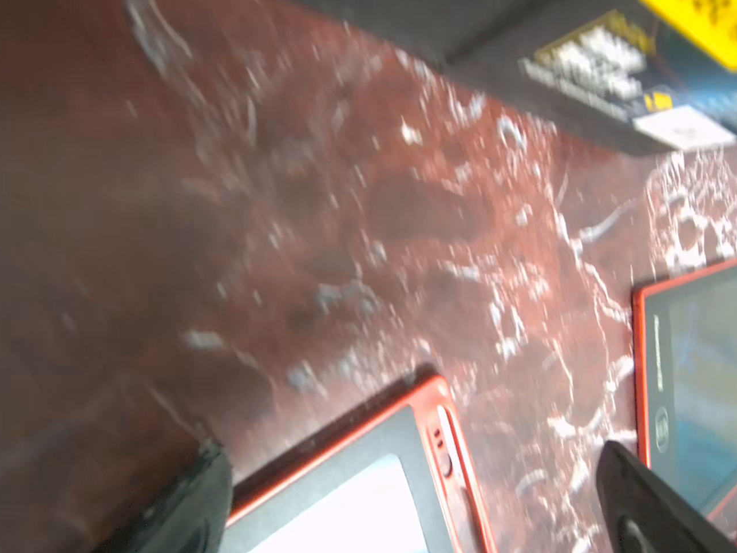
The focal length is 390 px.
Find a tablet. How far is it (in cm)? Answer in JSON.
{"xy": [713, 352], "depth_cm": 24.1}
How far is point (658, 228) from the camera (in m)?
0.21
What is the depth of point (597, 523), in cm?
18.1
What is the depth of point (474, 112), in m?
0.14
